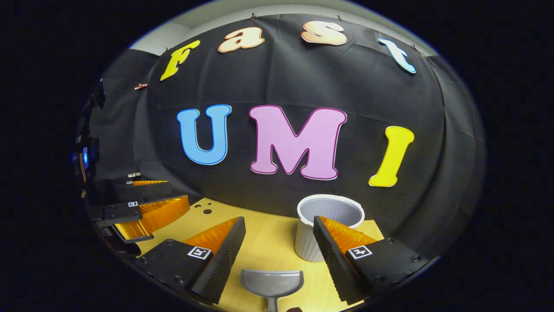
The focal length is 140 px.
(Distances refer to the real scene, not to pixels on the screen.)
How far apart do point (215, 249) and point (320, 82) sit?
21.55 inches

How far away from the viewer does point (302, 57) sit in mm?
379

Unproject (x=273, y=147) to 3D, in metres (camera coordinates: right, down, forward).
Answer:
(-0.017, -0.054, 0.529)

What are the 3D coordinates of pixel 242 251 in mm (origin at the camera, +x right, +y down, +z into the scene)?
(-145, 423, 432)

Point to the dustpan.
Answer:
(272, 282)

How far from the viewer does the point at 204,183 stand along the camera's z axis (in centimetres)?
70.7

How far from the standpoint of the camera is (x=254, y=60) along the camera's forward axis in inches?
16.40

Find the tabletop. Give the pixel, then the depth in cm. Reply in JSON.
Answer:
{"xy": [268, 247], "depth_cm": 47.3}

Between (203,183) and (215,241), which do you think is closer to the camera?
(215,241)

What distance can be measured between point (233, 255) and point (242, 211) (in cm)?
71.0

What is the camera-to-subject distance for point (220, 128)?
1.792 feet

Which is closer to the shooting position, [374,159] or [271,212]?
[374,159]

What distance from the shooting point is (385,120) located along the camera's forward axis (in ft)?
1.295

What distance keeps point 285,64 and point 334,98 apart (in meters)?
0.232

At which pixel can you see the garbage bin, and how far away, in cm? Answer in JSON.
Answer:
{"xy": [307, 237], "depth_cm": 34.5}

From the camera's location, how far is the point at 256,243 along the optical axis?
0.489 meters

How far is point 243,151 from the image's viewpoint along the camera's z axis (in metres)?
0.572

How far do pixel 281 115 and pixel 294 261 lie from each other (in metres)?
0.629

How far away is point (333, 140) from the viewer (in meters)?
0.467

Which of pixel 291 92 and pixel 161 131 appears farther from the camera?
pixel 161 131
